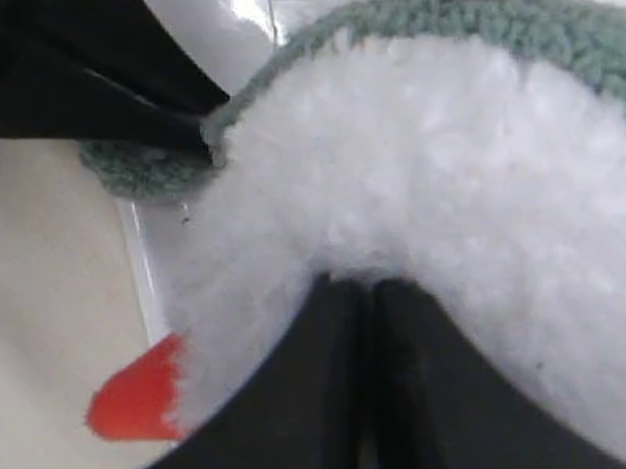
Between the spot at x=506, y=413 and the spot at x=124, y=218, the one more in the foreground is the spot at x=506, y=413.
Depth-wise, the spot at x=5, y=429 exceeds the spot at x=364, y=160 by 16.9 cm.
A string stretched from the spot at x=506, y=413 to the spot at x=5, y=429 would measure 24.1 cm.
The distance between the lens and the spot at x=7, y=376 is 28.0 cm.
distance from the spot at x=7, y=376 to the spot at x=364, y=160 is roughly 20.9 cm
